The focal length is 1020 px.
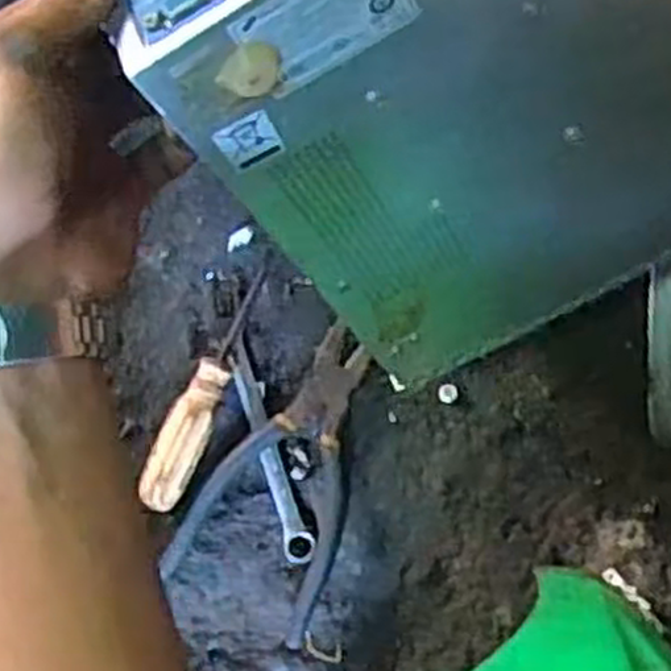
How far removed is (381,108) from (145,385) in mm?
326

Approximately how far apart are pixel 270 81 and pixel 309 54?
1.5 cm

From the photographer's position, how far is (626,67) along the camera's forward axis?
15.53 inches

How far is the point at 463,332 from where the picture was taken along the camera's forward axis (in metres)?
0.520

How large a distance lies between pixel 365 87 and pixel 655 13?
11.2 centimetres

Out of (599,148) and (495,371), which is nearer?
(599,148)

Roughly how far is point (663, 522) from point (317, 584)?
207 mm

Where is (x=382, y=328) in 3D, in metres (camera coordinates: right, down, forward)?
(0.022, -0.004, 0.483)

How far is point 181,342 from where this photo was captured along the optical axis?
63.7 cm

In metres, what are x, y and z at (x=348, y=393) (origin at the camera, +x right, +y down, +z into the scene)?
(0.007, 0.034, 0.622)

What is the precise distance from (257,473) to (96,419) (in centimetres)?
33.9

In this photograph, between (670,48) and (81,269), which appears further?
(670,48)

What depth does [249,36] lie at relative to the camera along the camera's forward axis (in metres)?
0.310

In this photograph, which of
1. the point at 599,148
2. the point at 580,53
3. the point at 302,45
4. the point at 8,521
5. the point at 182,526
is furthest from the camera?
the point at 182,526

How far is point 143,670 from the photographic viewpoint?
11.02 inches

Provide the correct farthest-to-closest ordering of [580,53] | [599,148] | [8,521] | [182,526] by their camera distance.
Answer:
[182,526] > [599,148] > [580,53] > [8,521]

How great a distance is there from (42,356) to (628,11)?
23.9 cm

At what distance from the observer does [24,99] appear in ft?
0.934

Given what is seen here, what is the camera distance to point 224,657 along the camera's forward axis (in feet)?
2.083

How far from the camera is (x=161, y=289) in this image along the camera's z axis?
63.3cm

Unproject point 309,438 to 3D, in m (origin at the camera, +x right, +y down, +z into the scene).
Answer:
(-0.017, 0.061, 0.625)

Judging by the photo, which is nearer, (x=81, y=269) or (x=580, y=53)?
(x=81, y=269)

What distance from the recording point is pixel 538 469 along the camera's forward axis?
62.9cm
